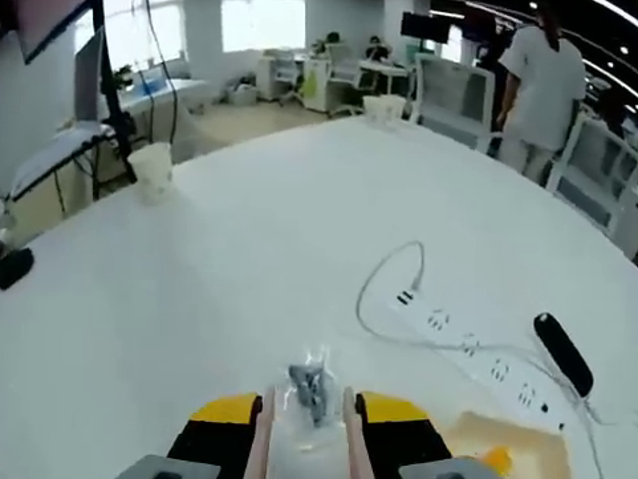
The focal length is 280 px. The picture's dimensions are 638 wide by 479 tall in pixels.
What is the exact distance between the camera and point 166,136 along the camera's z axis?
1996mm

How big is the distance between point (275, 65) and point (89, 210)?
14.244 feet

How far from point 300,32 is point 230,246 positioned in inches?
215.83

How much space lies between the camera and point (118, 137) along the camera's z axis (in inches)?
22.25

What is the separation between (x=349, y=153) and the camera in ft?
1.841

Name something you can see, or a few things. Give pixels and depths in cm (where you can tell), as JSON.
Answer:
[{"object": "container", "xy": [531, 459]}, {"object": "white tabletop", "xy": [212, 280], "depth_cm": 28.6}]

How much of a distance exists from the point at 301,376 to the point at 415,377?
0.099 metres

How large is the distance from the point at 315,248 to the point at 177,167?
0.365 m

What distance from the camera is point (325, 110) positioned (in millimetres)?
3526

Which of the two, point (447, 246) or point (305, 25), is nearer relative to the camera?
point (447, 246)

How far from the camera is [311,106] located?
3676 millimetres

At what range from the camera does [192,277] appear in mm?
287

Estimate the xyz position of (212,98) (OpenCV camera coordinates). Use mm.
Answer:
(-1728, -2383, 4042)

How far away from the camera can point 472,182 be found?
50.8cm

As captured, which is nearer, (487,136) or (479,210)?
(479,210)

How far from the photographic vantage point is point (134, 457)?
13.5cm

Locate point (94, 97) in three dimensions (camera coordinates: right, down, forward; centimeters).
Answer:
(-47.0, -32.0, 40.0)

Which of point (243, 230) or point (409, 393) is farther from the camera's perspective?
point (243, 230)
